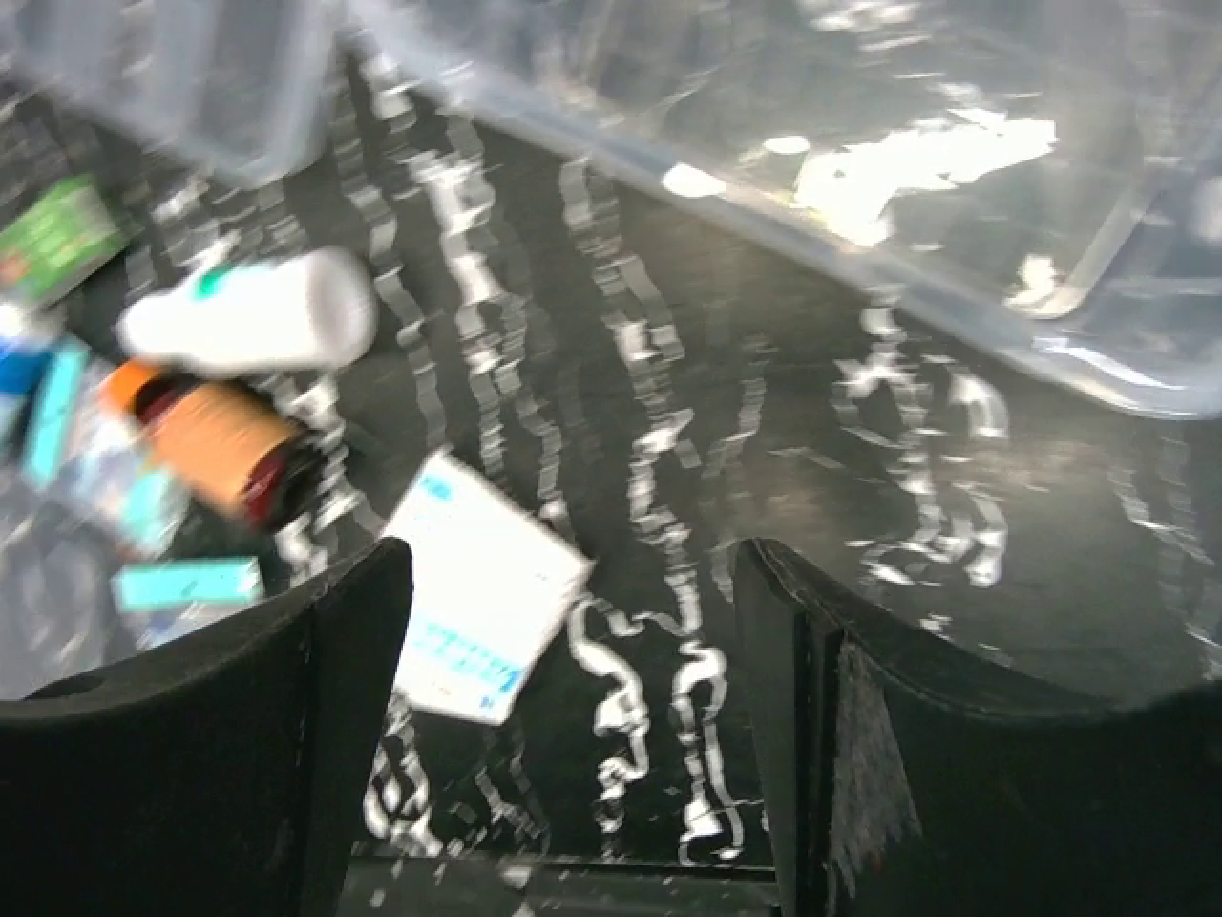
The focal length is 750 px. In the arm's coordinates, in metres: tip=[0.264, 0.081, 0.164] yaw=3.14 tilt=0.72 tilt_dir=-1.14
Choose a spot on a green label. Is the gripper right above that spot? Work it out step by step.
Green label: pixel (65, 237)
Spot straight below the gripper: (717, 423)
Offset right in the image ≈ -0.297 m
Offset up in the image ≈ 0.072 m
Image right, in the arm's axes = (cos(yaw), sin(yaw)) = (cos(3.14), sin(3.14)) = (-1.000, 0.002)
Image up, in the arm's axes = (-sin(yaw), cos(yaw)) = (-0.002, -1.000)
Move = offset right × image right + offset up × image up = -0.297 × (-1.000, 0.002) + 0.072 × (-0.002, -1.000) = (0.297, -0.073) m
Goal = tip + move = (0.264, 0.081) + (0.297, -0.073) = (0.561, 0.008) m
Distance to move = √(0.297² + (-0.073)²) = 0.306 m
Lined up (within 0.02 m)? 0.306 ≥ 0.02, so no
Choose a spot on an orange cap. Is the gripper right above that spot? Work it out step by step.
Orange cap: pixel (125, 383)
Spot straight below the gripper: (717, 423)
Offset right in the image ≈ -0.260 m
Offset up in the image ≈ 0.008 m
Image right, in the arm's axes = (cos(yaw), sin(yaw)) = (cos(3.14), sin(3.14)) = (-1.000, 0.002)
Image up, in the arm's axes = (-sin(yaw), cos(yaw)) = (-0.002, -1.000)
Move = offset right × image right + offset up × image up = -0.260 × (-1.000, 0.002) + 0.008 × (-0.002, -1.000) = (0.260, -0.009) m
Goal = tip + move = (0.264, 0.081) + (0.260, -0.009) = (0.524, 0.072) m
Distance to move = √(0.260² + (-0.009)²) = 0.260 m
Lined up (within 0.02 m)? 0.260 ≥ 0.02, so no
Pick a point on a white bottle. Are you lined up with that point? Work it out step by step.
White bottle: pixel (298, 314)
Spot straight below the gripper: (717, 423)
Offset right in the image ≈ -0.153 m
Offset up in the image ≈ 0.040 m
Image right, in the arm's axes = (cos(yaw), sin(yaw)) = (cos(3.14), sin(3.14)) = (-1.000, 0.002)
Image up, in the arm's axes = (-sin(yaw), cos(yaw)) = (-0.002, -1.000)
Move = offset right × image right + offset up × image up = -0.153 × (-1.000, 0.002) + 0.040 × (-0.002, -1.000) = (0.153, -0.040) m
Goal = tip + move = (0.264, 0.081) + (0.153, -0.040) = (0.417, 0.041) m
Distance to move = √(0.153² + (-0.040)²) = 0.158 m
Lined up (within 0.02 m)? 0.158 ≥ 0.02, so no
